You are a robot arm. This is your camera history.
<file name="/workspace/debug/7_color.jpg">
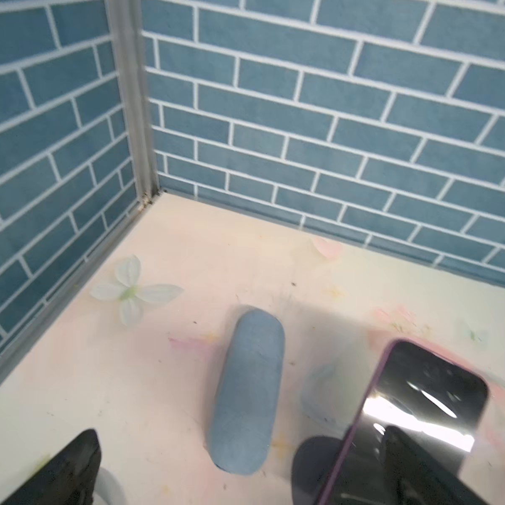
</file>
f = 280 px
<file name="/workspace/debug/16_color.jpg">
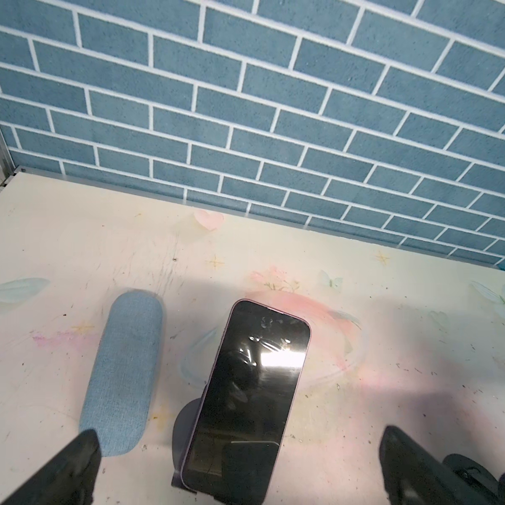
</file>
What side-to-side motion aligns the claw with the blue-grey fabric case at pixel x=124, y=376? Left: 108 mm.
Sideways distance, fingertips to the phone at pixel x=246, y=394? Right: 10 mm.
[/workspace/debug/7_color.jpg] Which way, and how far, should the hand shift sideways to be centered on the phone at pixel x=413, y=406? Right: 128 mm.
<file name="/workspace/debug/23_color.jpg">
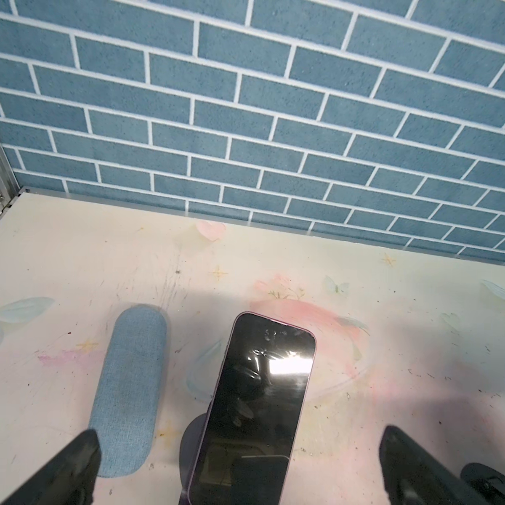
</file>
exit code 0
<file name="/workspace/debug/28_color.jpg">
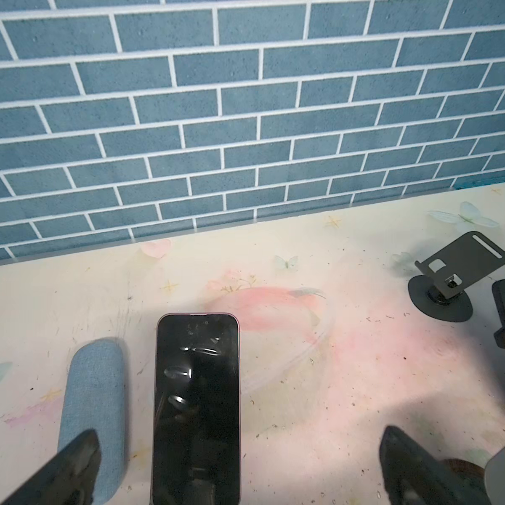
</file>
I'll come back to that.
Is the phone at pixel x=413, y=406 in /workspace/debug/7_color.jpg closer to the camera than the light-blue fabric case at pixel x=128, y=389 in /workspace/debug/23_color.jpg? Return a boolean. True
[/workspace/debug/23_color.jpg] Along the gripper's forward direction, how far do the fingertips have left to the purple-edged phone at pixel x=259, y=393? 102 mm.
